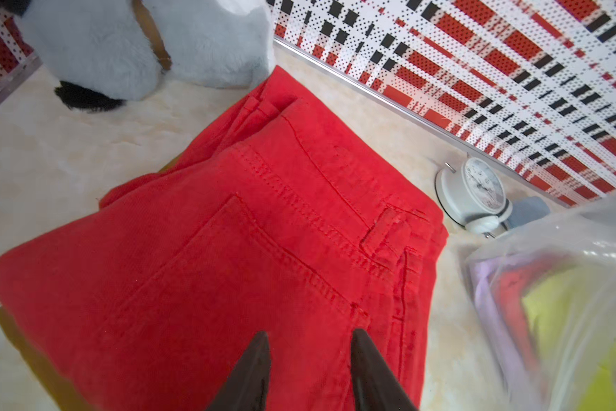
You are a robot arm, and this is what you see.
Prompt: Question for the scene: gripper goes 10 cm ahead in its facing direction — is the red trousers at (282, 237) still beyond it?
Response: No

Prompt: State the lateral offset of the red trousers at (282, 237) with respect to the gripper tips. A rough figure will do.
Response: 0.02 m to the left

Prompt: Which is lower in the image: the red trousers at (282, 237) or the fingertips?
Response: The fingertips

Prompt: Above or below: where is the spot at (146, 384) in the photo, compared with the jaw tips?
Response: Below

